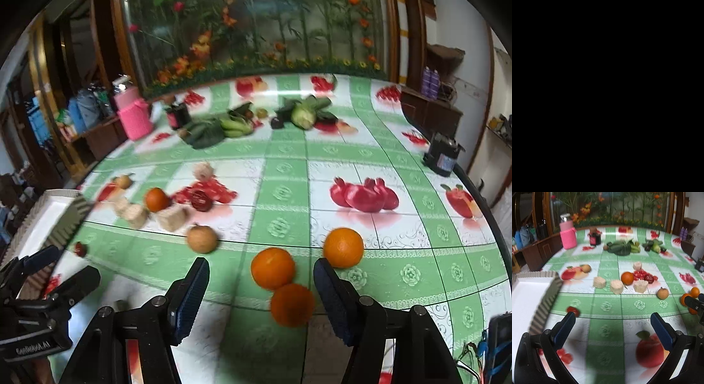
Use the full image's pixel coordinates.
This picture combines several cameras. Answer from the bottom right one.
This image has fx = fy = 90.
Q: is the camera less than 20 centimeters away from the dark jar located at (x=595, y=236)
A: no
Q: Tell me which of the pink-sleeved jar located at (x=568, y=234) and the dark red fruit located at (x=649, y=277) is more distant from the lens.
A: the pink-sleeved jar
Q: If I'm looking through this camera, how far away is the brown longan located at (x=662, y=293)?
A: 16.9 centimeters
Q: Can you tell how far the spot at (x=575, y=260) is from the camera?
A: 31.0 centimeters
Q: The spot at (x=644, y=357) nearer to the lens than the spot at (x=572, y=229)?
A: yes
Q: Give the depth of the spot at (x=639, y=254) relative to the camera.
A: 34.0 centimeters
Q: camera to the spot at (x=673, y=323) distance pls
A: 13.8 centimeters
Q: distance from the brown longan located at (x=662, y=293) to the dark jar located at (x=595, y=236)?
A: 37.1 centimeters
